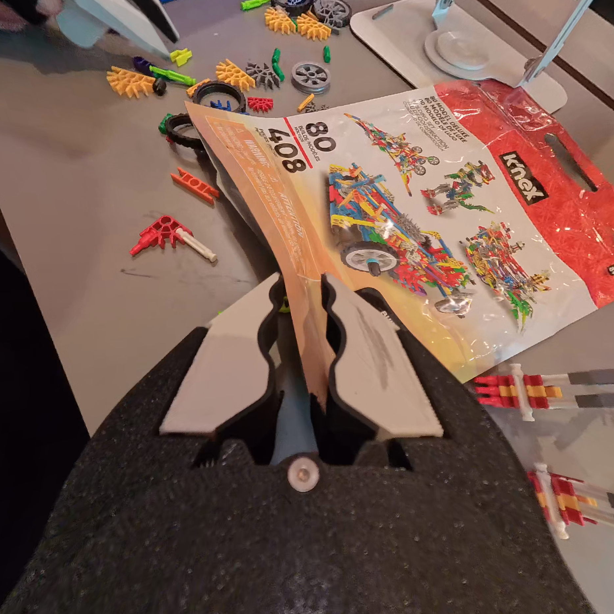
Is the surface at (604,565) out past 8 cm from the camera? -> yes
